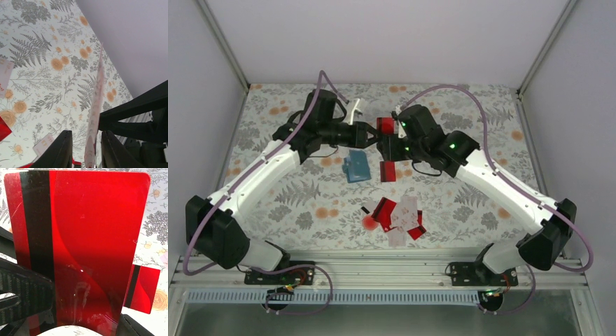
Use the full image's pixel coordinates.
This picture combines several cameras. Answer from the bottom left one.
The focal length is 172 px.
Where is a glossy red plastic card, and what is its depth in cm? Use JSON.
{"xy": [80, 237], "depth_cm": 7.3}
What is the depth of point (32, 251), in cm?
7.7
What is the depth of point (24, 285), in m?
0.07
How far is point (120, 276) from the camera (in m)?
0.08
